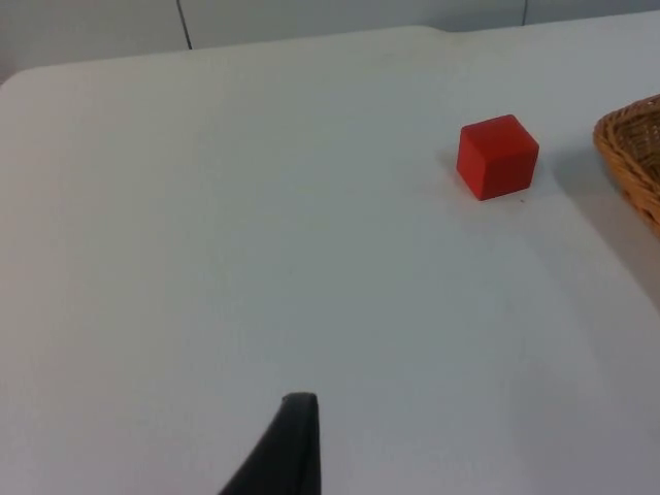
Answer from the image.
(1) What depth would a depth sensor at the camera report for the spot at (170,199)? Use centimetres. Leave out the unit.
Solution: 57.7
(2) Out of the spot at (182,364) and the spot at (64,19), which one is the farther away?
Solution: spot at (64,19)
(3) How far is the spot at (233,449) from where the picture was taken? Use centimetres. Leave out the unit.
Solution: 41.7
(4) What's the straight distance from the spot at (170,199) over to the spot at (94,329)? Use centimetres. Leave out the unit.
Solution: 14.6
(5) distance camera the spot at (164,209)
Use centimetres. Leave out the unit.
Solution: 56.8
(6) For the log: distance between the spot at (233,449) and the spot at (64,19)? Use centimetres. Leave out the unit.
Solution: 53.3
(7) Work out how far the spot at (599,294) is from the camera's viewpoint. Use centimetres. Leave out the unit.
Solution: 48.6
